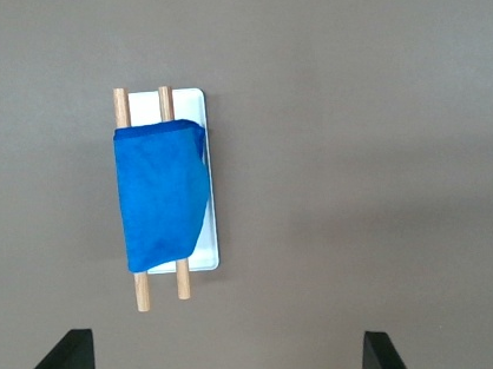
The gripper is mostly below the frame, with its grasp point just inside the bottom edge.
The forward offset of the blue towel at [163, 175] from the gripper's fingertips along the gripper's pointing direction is 32.4 centimeters.
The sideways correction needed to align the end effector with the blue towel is 8.9 centimeters left.
